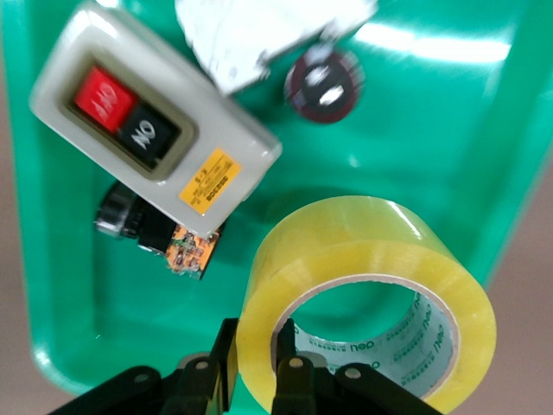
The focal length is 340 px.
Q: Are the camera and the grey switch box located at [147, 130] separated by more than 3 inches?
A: yes
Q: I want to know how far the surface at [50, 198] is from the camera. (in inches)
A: roughly 7.2 inches
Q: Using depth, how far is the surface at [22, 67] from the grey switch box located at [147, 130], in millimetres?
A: roughly 75 millimetres
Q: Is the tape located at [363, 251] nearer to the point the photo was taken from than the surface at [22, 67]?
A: yes
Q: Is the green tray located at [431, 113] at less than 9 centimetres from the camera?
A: no
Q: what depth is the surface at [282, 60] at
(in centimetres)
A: roughly 17.4 centimetres
